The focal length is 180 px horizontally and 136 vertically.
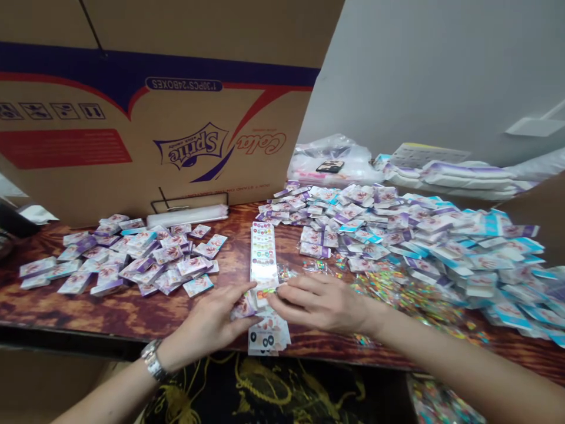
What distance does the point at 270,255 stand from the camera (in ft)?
1.529

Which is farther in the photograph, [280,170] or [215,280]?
[280,170]

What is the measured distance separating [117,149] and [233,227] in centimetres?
39.7

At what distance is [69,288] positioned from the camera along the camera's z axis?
322mm

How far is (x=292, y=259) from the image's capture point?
0.535 metres

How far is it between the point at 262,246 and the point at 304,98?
49.0 cm

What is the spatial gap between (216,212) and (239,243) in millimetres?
155

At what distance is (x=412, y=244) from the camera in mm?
582

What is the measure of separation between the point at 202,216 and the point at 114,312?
0.357 m

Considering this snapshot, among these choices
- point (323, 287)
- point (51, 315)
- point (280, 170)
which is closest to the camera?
point (323, 287)

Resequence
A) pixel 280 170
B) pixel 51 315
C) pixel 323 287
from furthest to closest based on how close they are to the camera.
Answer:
pixel 280 170 → pixel 51 315 → pixel 323 287

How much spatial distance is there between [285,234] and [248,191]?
23.4 cm

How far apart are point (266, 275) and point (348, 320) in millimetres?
227

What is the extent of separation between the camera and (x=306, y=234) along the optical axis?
0.597 meters

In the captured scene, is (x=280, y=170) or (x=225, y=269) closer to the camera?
(x=225, y=269)

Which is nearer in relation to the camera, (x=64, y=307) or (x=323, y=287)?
(x=323, y=287)

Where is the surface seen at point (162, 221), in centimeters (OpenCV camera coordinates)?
(-36.1, 3.8, 49.8)

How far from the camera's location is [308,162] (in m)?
0.753

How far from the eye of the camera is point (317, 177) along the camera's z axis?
72.0 centimetres

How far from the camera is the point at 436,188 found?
0.744 m

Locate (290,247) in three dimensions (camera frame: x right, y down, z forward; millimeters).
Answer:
(20, 142, 566)

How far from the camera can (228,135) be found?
440mm

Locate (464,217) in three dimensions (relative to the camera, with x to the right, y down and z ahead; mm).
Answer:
(474, 22, 600)
